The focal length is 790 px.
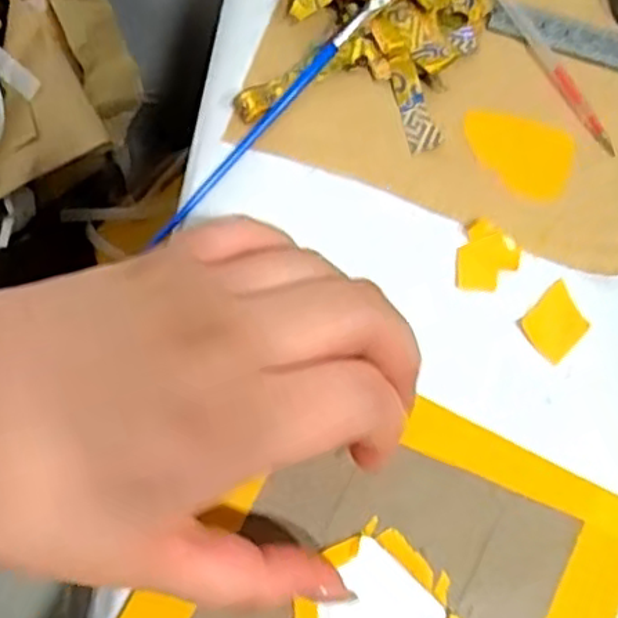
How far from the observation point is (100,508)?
0.20 metres

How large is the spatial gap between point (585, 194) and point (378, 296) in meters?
0.12

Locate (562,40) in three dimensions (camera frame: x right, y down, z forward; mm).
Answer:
(102, -108, 326)

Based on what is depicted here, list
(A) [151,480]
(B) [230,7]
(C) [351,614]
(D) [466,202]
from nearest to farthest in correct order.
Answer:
(A) [151,480] → (C) [351,614] → (D) [466,202] → (B) [230,7]

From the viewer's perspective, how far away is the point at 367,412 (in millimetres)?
214

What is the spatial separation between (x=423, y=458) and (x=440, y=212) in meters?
0.09

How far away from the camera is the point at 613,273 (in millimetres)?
297

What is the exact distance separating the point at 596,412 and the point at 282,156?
0.497ft

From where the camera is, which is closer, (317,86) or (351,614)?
(351,614)

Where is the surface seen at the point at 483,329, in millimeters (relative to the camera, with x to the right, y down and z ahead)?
(64, 8, 291)

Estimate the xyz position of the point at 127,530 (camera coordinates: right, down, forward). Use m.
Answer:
(-0.047, 0.057, 0.202)

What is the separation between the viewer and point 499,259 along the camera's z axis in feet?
0.97

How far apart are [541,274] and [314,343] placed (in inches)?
4.64

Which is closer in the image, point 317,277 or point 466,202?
point 317,277

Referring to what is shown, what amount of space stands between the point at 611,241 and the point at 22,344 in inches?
8.41

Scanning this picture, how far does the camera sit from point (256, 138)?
0.31 m

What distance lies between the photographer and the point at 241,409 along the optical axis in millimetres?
201

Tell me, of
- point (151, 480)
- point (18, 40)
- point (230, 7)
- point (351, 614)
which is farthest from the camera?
point (18, 40)

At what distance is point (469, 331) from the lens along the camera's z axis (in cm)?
29.1

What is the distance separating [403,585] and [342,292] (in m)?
0.11

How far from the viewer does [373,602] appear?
26.7 cm

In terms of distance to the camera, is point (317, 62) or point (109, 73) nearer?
point (317, 62)

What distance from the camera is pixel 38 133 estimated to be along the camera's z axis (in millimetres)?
680
